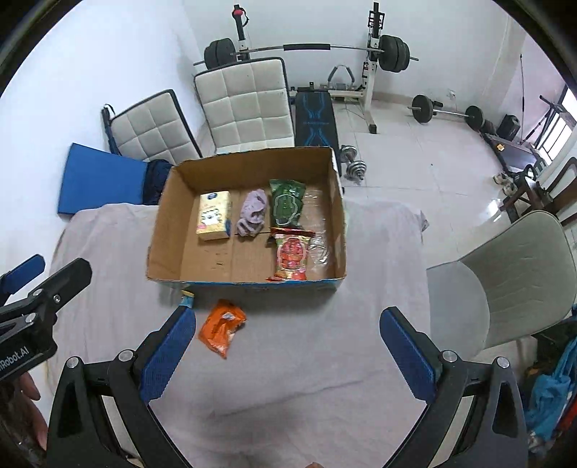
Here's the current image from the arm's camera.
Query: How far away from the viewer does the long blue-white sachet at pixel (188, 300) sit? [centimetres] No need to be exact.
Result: 40 cm
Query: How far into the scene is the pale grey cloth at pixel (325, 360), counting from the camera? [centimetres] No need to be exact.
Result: 35 cm
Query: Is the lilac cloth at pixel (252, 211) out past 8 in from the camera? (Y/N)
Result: Y
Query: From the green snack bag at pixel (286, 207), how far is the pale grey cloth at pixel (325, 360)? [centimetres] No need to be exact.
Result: 29 cm
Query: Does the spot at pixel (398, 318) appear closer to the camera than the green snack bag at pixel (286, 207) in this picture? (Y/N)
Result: Y
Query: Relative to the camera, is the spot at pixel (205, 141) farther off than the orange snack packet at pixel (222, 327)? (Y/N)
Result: Y
